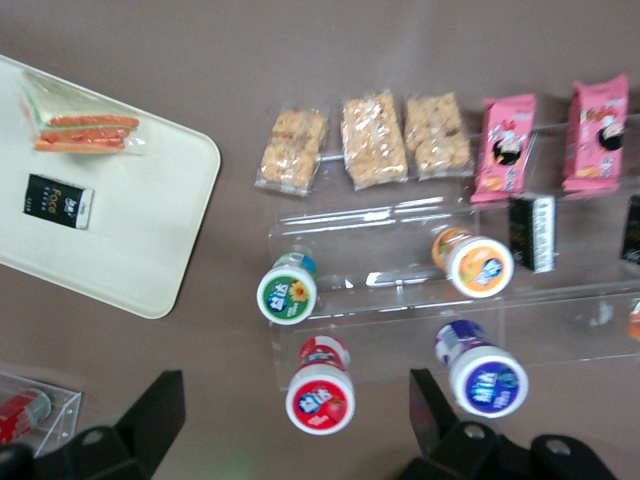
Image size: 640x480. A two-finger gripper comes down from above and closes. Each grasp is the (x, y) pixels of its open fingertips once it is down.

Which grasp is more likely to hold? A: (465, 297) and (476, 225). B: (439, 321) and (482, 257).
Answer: A

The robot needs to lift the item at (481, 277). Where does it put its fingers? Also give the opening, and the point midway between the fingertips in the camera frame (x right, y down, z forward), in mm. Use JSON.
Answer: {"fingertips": [[449, 294], [494, 229]], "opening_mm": 77, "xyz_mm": [145, 22, 379]}

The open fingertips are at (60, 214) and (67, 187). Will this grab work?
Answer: No

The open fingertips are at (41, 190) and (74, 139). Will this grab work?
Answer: No

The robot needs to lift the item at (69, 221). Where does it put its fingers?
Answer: [[58, 227], [69, 174]]

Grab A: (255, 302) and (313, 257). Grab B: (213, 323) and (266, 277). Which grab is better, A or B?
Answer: A

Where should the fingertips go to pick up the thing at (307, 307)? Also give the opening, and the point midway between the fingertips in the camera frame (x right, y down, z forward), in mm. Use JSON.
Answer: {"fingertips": [[255, 273], [324, 301]], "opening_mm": 76, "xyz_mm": [-35, 47, 389]}

